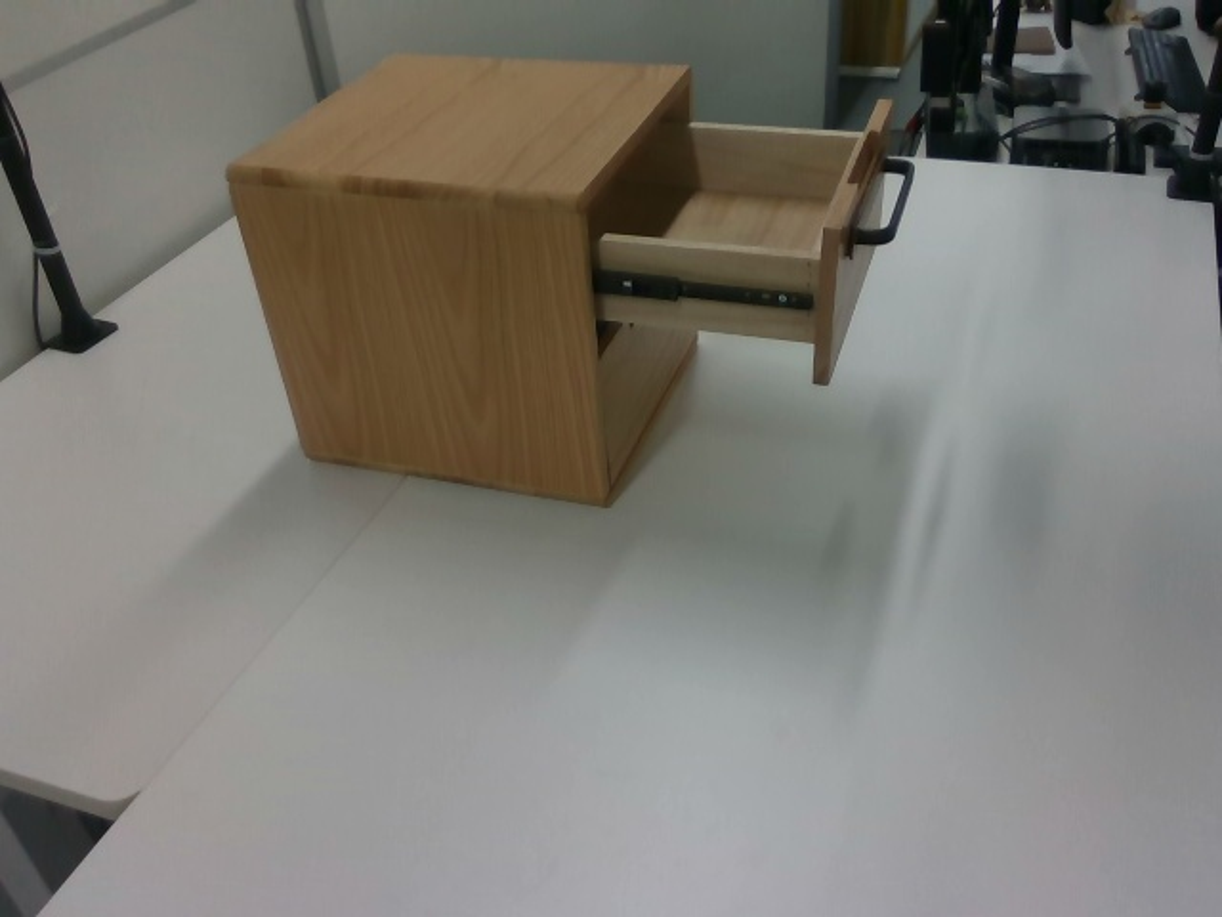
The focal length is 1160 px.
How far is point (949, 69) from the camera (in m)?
0.993
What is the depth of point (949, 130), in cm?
105.0
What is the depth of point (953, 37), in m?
0.983
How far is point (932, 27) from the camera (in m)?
0.985
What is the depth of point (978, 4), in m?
1.032
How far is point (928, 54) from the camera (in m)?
0.995
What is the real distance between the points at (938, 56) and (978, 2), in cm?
9.3
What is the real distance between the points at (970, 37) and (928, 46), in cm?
5.1
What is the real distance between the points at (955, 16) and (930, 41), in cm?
3.4
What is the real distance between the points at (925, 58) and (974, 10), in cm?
8.2
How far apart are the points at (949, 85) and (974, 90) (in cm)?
12.6
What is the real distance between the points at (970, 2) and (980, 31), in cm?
4.6
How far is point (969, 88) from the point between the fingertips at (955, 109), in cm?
4.3
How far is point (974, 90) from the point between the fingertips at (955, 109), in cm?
4.4
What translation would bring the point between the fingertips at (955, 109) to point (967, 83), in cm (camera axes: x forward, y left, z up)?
2.4, -1.8, 3.3
